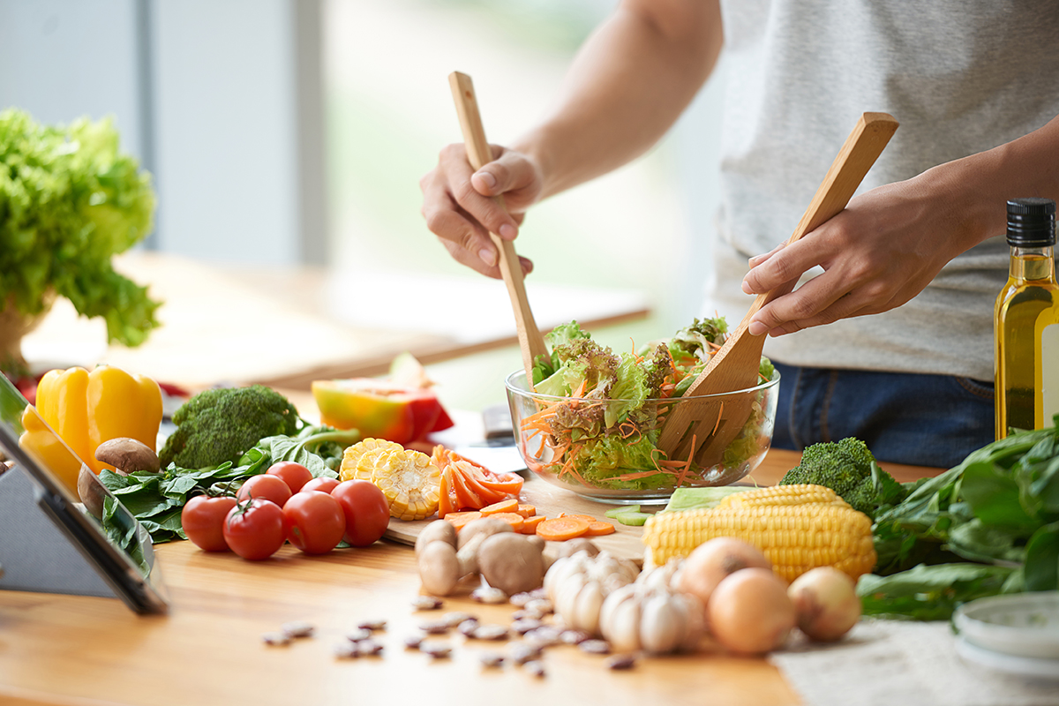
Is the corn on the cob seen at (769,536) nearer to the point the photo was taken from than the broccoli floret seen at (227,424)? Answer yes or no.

yes

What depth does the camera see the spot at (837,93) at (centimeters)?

I'd say 144.4 cm.

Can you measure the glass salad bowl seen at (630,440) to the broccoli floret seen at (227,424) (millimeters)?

My estimate is 350 mm.

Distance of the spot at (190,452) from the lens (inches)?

Its depth is about 50.7 in.

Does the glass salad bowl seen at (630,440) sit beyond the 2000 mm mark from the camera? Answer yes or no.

no

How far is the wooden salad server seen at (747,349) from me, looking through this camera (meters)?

Estimated at 1.189 m.

